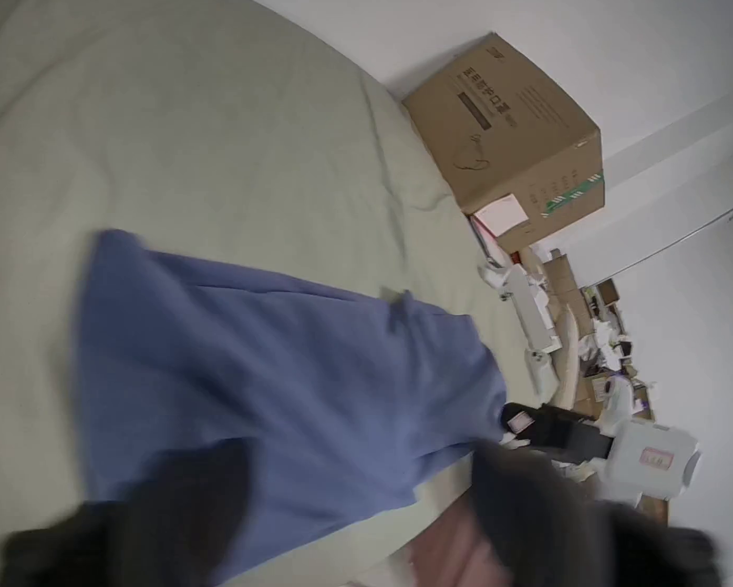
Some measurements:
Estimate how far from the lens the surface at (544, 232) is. 106.3 cm
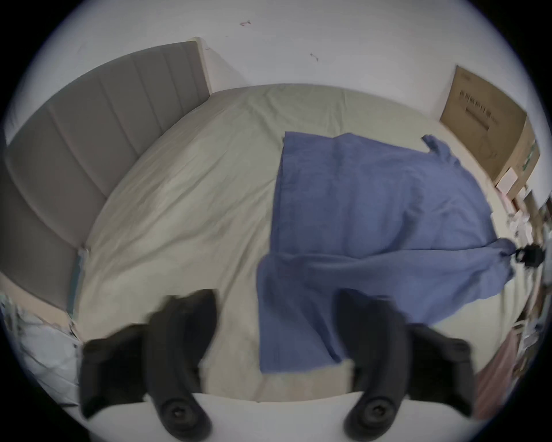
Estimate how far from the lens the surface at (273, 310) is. 15.3 cm
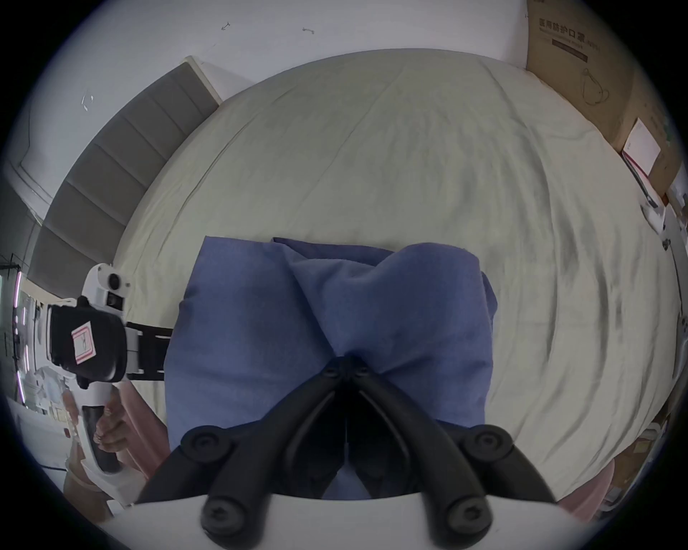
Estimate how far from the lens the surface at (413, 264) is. 11.3 cm
